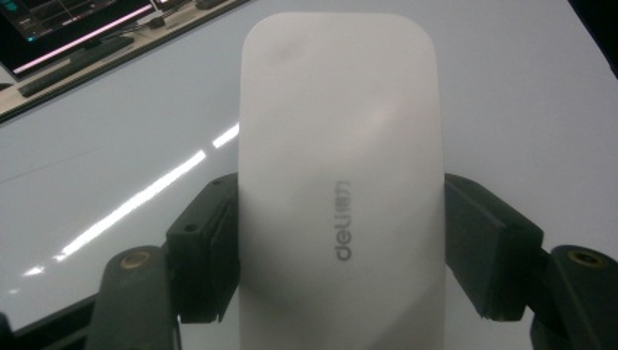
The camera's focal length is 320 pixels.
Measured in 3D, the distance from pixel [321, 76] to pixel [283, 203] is 4 centimeters.
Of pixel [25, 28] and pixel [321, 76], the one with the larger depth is pixel [25, 28].
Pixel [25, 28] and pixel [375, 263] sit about 167 centimeters from each other.
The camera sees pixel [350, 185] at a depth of 9 centimeters.
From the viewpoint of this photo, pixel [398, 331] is 9 centimeters away.
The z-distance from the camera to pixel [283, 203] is 9 centimeters.
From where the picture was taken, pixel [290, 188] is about 9 centimeters away.
